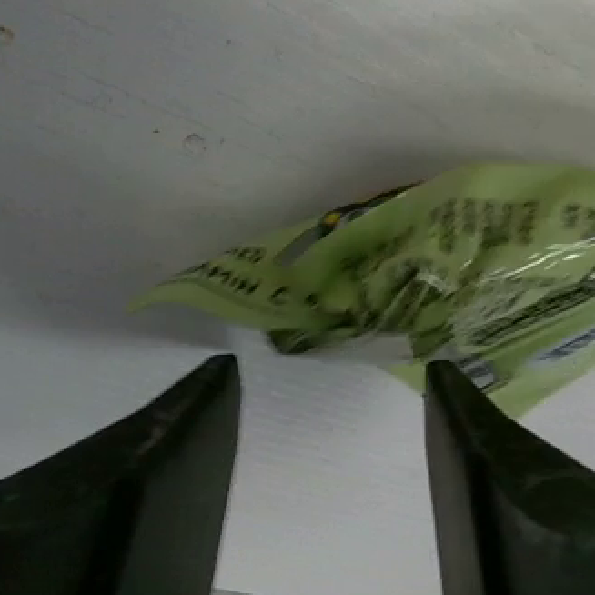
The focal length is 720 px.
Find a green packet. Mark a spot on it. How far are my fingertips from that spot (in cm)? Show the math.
Where the fingertips would meet: pixel (330, 374), depth ≈ 14.9 cm
Green packet: pixel (508, 270), depth ≈ 11.6 cm
Ahead = object depth - fingertip depth = 11.6 - 14.9 = -3.3 cm
Right of the fingertips ≈ 3.0 cm
Down from the fingertips ≈ -2.1 cm
Straight-line distance = sqrt(ahead^2 + right^2 + down^2) = sqrt((-3.3)^2 + 3.0^2 + (-2.1)^2) = 4.9 cm
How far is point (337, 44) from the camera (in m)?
0.121
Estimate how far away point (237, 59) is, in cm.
12.1
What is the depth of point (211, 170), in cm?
13.3
